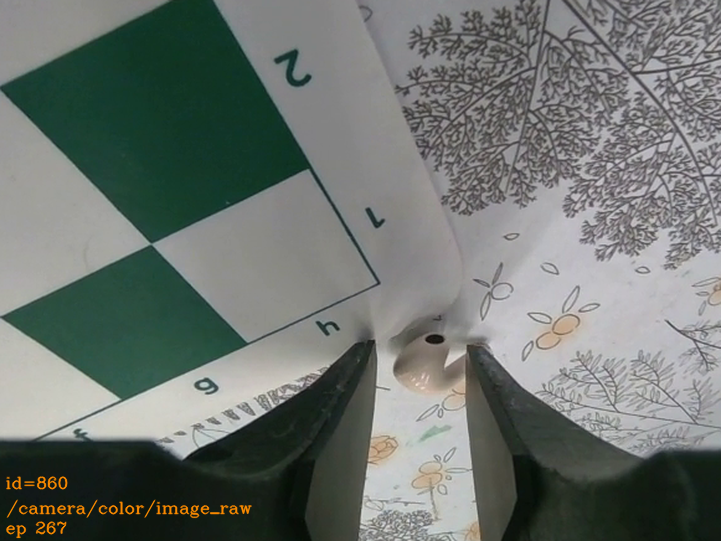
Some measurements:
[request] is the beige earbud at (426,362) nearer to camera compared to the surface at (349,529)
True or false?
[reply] false
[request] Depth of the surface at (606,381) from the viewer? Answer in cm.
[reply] 19.1 cm
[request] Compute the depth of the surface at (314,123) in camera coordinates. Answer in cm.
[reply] 10.6 cm
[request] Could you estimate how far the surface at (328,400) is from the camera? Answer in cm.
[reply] 9.4 cm
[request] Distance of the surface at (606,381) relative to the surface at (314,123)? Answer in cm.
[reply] 15.0 cm
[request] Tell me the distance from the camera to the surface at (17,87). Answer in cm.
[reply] 9.4 cm
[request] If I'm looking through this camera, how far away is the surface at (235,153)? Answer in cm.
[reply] 10.7 cm
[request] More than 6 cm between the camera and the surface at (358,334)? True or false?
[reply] true
